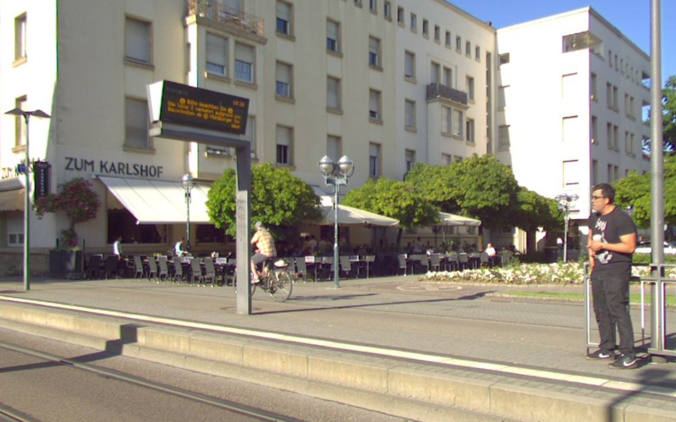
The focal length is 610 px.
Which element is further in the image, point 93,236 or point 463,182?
point 463,182

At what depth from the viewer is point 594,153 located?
4651 cm

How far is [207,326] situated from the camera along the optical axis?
8507mm

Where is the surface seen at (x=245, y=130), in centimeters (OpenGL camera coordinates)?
(-152, 128, -996)

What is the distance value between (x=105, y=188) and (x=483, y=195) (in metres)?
19.5

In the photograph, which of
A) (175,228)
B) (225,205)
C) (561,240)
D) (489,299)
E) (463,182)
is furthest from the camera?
(561,240)

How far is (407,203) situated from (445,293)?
1143 centimetres

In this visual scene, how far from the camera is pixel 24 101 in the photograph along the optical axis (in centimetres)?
2547

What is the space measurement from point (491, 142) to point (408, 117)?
458 inches

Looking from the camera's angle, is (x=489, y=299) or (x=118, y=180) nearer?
(x=489, y=299)

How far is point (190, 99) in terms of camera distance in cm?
914

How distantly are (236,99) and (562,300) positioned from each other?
880 centimetres

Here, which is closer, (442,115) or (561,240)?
(442,115)

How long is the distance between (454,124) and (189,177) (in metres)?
25.9

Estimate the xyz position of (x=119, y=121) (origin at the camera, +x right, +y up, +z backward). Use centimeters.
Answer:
(-895, 355, -2487)

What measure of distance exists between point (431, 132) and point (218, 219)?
2370 cm

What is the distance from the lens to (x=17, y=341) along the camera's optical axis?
362 inches

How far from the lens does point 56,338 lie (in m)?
9.15

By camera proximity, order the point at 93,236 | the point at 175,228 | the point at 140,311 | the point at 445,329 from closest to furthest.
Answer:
the point at 445,329, the point at 140,311, the point at 93,236, the point at 175,228

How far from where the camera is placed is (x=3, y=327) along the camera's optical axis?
10488 millimetres

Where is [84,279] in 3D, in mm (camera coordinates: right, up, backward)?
(-8940, -2344, -21266)

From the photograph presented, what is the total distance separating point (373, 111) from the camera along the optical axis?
3850cm

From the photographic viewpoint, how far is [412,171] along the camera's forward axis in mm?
41442
